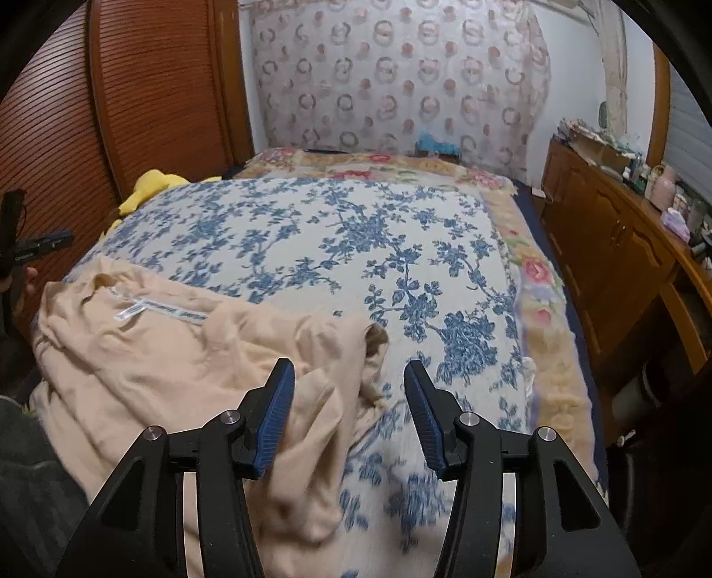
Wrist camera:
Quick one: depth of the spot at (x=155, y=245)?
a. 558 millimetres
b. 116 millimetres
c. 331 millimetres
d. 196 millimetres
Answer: c. 331 millimetres
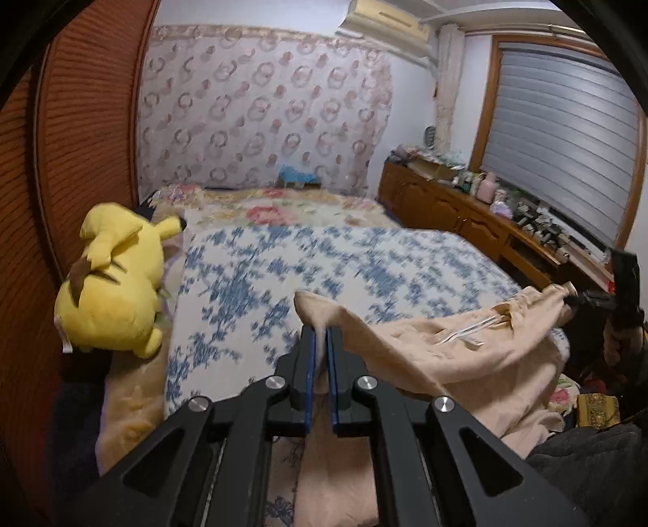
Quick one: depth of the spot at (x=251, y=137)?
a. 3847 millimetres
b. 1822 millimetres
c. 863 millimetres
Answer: b. 1822 millimetres
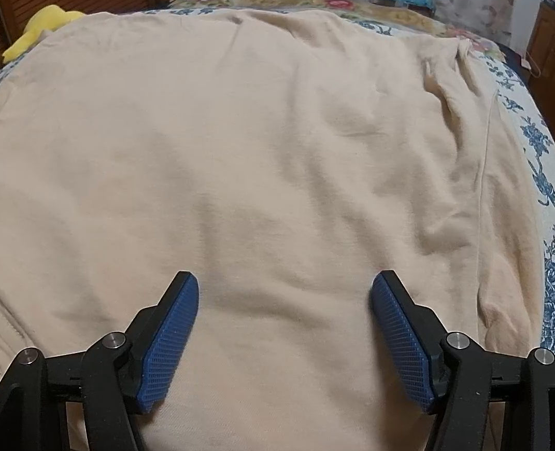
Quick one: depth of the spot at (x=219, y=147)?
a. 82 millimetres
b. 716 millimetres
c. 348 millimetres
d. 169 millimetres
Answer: d. 169 millimetres
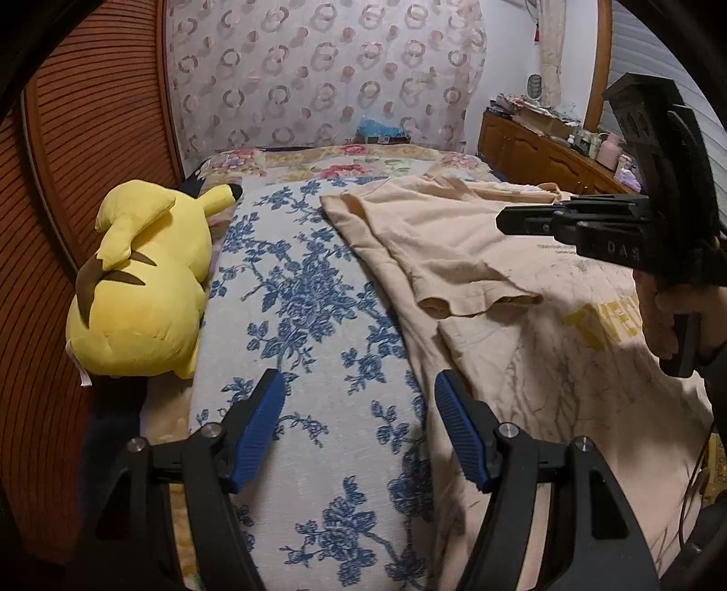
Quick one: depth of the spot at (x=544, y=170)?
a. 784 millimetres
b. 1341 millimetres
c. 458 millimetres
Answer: b. 1341 millimetres
